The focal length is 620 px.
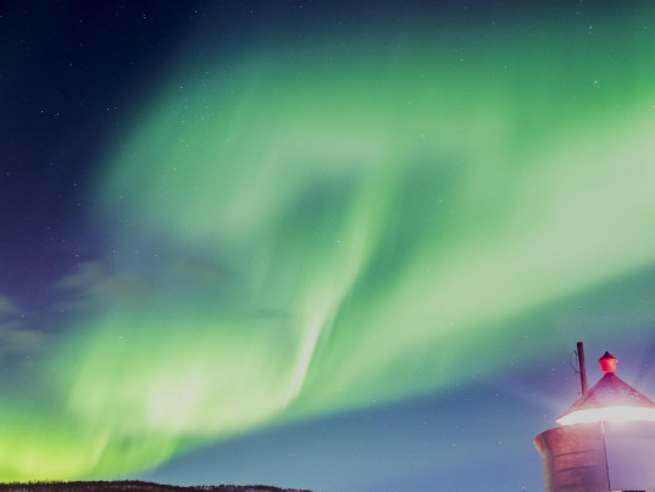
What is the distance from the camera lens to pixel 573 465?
27.3ft

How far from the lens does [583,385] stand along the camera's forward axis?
33.0 feet

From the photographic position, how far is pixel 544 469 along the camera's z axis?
8.92m

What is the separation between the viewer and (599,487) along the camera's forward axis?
7.97 meters

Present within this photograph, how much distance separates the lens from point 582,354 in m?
10.5

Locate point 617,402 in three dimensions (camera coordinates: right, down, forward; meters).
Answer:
(4.04, 2.18, 8.42)

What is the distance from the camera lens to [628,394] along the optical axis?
856cm

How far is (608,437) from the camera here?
8.16m

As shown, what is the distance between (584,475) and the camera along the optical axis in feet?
26.7

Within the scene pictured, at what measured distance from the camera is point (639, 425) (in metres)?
8.07
